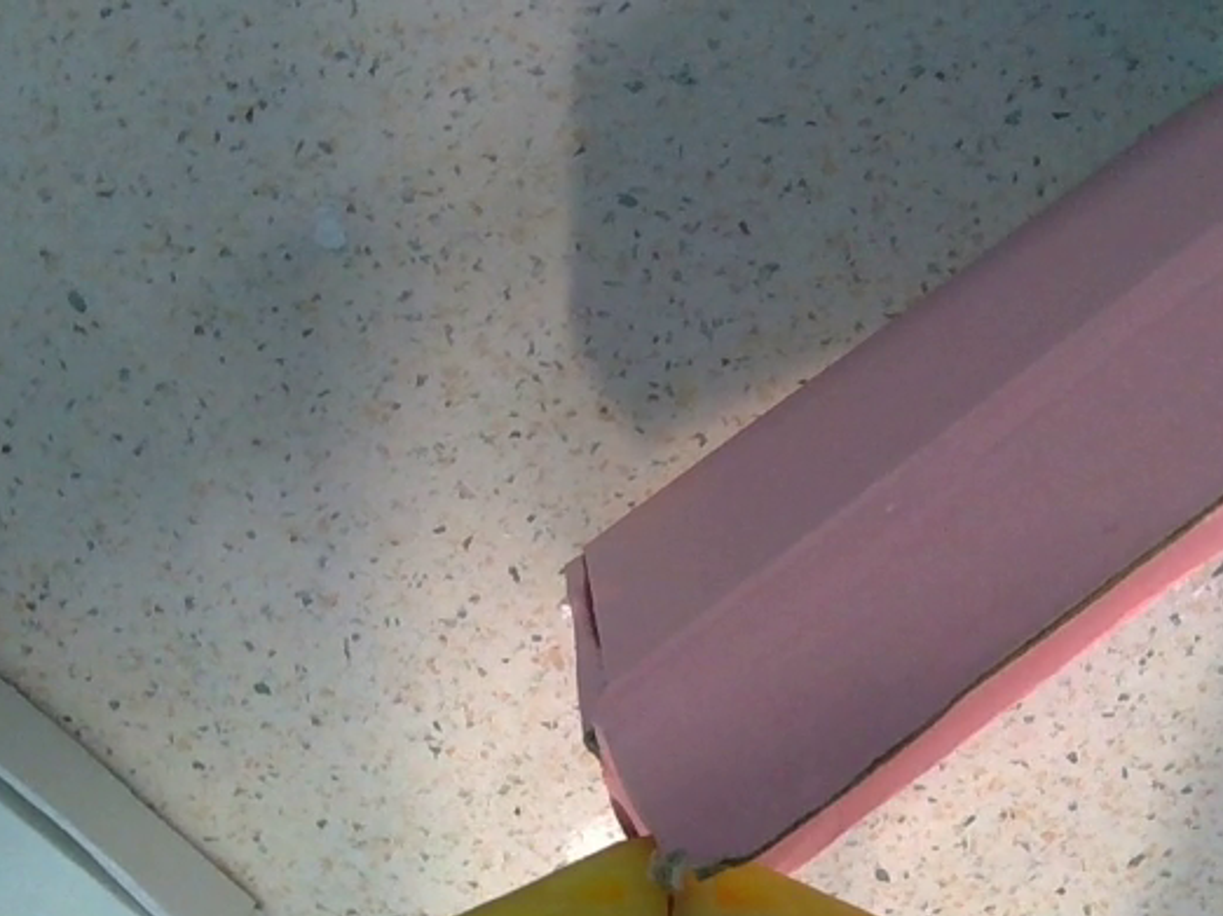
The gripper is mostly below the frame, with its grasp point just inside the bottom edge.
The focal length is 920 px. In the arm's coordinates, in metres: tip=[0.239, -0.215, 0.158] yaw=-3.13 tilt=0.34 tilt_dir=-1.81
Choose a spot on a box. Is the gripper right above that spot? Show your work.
Box: pixel (1013, 493)
Going straight down, the gripper lands at: (626, 614)
Gap right in the picture ≈ 0.040 m
Gap up in the picture ≈ 0.040 m
Picture right, in the arm's axes = (cos(yaw), sin(yaw)) = (cos(-3.13), sin(-3.13)) = (-1.000, -0.012)
Picture up, in the arm's axes = (-sin(yaw), cos(yaw)) = (0.012, -1.000)
Move = gap right × picture right + gap up × picture up = 0.040 × (-1.000, -0.012) + 0.040 × (0.012, -1.000) = (-0.040, -0.040) m
Target = tip + move = (0.239, -0.215) + (-0.040, -0.040) = (0.199, -0.255) m
Distance to move = √((-0.040)² + (-0.040)²) = 0.057 m
Lined up (within 0.02 m)? 0.057 ≥ 0.02, so no
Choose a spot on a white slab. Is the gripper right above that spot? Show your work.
White slab: pixel (29, 870)
Going straight down, the gripper lands at: (626, 614)
Gap right in the picture ≈ -0.141 m
Gap up in the picture ≈ -0.054 m
Picture right, in the arm's axes = (cos(yaw), sin(yaw)) = (cos(-3.13), sin(-3.13)) = (-1.000, -0.012)
Picture up, in the arm's axes = (-sin(yaw), cos(yaw)) = (0.012, -1.000)
Move = gap right × picture right + gap up × picture up = -0.141 × (-1.000, -0.012) + (-0.054) × (0.012, -1.000) = (0.140, 0.056) m
Target = tip + move = (0.239, -0.215) + (0.140, 0.056) = (0.379, -0.159) m
Distance to move = √(0.140² + 0.056²) = 0.151 m
Lined up (within 0.02 m)? 0.151 ≥ 0.02, so no
